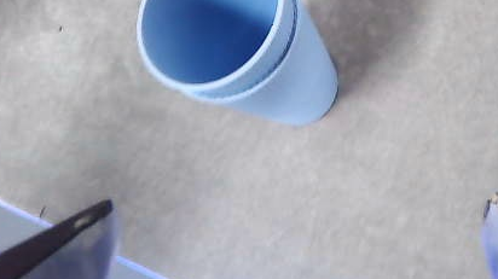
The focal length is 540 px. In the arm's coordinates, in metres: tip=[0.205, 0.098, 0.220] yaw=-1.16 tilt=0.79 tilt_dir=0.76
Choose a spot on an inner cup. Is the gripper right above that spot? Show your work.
Inner cup: pixel (209, 9)
Where the gripper would land: (413, 274)
Gap right in the picture ≈ -0.094 m
Gap up in the picture ≈ 0.140 m
Picture right, in the arm's axes = (cos(yaw), sin(yaw)) = (cos(-1.16), sin(-1.16)) = (0.399, -0.917)
Picture up, in the arm's axes = (-sin(yaw), cos(yaw)) = (0.917, 0.399)
Move = gap right × picture right + gap up × picture up = -0.094 × (0.399, -0.917) + 0.140 × (0.917, 0.399) = (0.091, 0.142) m
Target = tip + move = (0.205, 0.098) + (0.091, 0.142) = (0.296, 0.240) m
Length of the move = √(0.091² + 0.142²) = 0.169 m
Lined up (within 0.02 m)? 0.169 ≥ 0.02, so no
